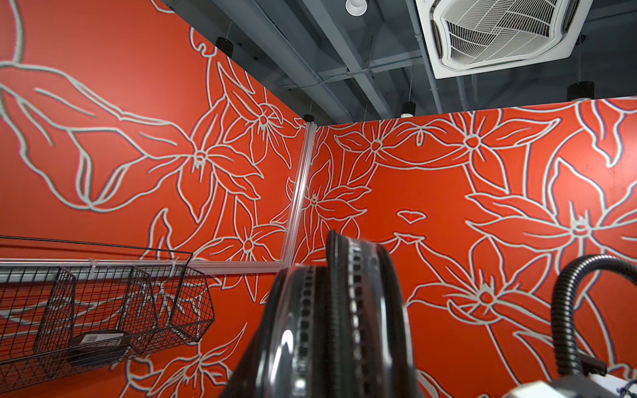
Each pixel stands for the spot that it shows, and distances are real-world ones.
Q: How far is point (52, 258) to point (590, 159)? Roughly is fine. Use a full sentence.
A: Going straight from point (52, 258) to point (590, 159) covers 111 cm.
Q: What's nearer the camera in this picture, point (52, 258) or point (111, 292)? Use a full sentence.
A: Looking at point (52, 258) and point (111, 292), the camera sits closer to point (52, 258).
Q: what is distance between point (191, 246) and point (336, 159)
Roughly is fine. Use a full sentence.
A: In the real scene, point (191, 246) and point (336, 159) are separated by 55 cm, point to point.
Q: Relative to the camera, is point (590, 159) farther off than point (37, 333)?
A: yes
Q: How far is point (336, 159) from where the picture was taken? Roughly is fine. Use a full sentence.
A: The depth at point (336, 159) is 93 cm.
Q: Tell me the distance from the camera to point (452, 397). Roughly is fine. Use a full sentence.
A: The camera's distance to point (452, 397) comes out to 60 cm.
